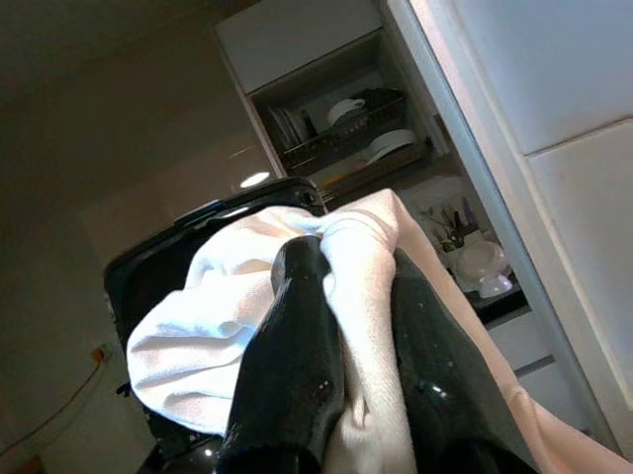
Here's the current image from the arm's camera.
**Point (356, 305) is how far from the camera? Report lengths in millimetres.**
63 millimetres.

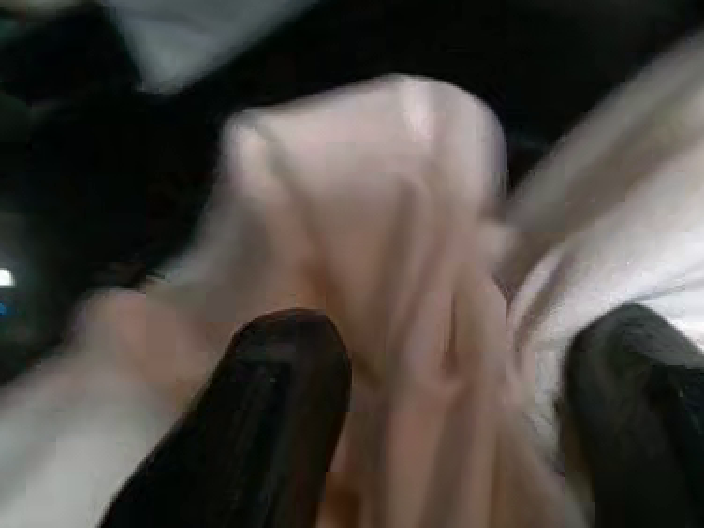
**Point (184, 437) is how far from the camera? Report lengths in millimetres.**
72 millimetres.

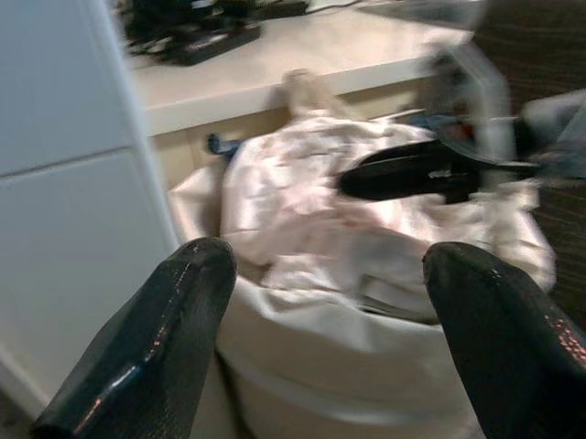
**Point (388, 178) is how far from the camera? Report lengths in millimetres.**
263 millimetres.

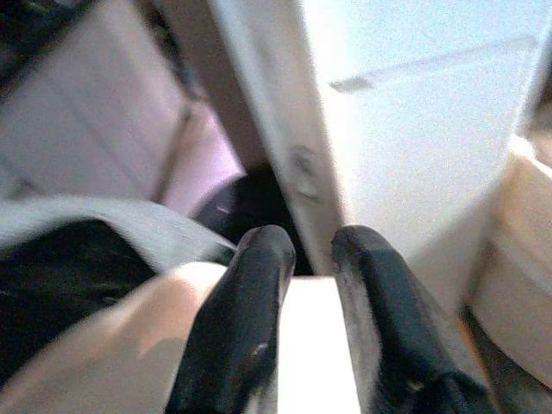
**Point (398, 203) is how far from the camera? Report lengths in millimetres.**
304 millimetres.

